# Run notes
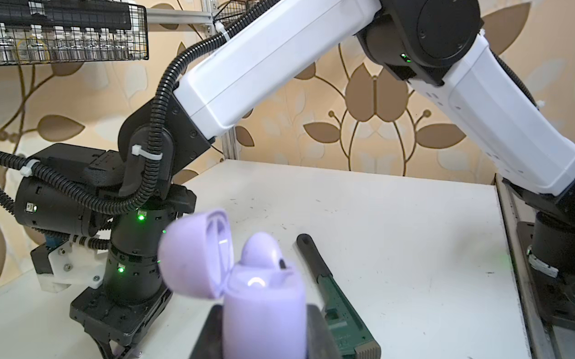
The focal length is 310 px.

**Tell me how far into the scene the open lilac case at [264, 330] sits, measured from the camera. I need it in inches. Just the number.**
2.7

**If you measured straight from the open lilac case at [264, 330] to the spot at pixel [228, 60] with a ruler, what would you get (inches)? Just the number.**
8.2

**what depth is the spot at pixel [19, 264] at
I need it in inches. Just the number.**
21.0

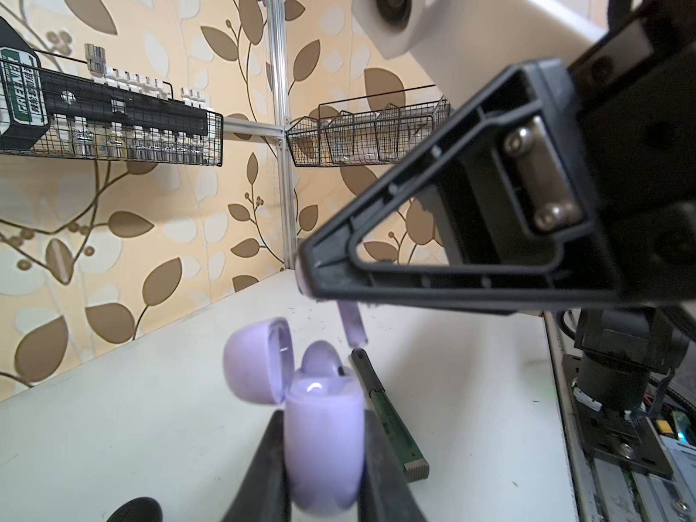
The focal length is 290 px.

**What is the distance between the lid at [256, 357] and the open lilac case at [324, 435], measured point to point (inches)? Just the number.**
1.0

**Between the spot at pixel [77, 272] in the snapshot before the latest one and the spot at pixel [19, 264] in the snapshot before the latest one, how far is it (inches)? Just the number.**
13.7

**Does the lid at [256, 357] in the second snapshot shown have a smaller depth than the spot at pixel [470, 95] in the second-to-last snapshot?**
Yes

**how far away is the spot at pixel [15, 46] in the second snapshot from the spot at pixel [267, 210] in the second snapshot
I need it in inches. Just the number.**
24.5

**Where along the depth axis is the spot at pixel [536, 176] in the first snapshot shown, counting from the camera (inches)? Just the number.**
12.9

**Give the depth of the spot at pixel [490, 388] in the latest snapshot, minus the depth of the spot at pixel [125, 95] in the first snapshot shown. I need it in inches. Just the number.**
-9.1

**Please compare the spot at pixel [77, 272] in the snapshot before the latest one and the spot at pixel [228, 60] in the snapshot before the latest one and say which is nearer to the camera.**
spot at pixel [228, 60] in the snapshot before the latest one

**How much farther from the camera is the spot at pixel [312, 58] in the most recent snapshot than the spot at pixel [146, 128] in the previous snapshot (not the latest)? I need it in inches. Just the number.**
23.4

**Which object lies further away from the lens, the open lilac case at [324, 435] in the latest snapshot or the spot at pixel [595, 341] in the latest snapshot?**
spot at pixel [595, 341] in the latest snapshot

